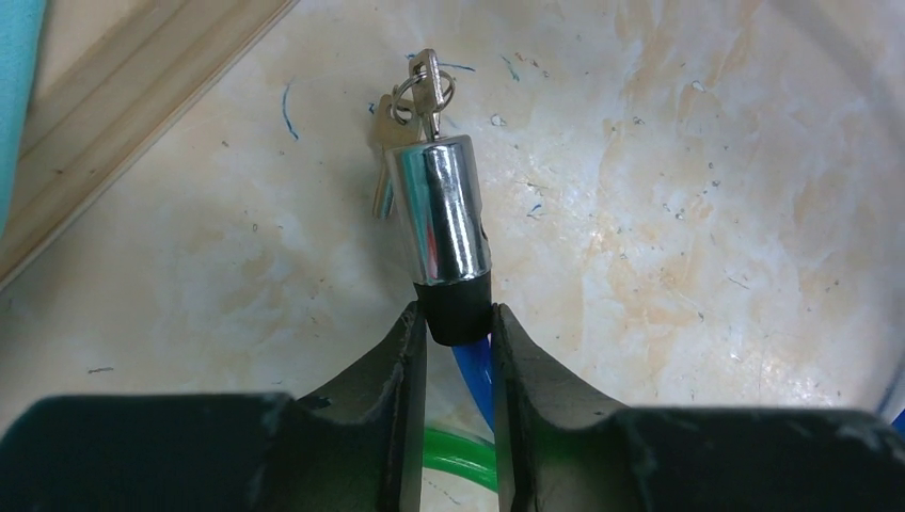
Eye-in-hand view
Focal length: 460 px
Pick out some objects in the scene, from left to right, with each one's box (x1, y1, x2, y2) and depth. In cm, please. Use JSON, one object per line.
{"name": "wooden board", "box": [0, 0, 297, 289], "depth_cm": 10.9}
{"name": "silver key", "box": [372, 94, 419, 220], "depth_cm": 15.7}
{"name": "silver key", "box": [409, 49, 446, 142], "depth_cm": 14.1}
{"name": "green plastic tube", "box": [424, 428, 497, 492], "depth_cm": 16.7}

